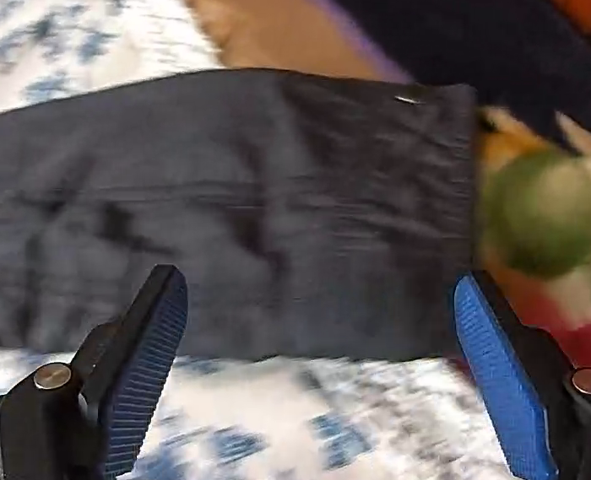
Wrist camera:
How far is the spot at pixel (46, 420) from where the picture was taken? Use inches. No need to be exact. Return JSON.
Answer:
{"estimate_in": 3}
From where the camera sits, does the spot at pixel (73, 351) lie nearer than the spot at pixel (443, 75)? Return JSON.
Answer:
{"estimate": true}
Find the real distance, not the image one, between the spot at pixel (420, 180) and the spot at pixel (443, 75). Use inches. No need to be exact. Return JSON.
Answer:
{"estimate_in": 3}
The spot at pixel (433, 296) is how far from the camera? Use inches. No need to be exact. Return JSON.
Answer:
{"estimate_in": 6}
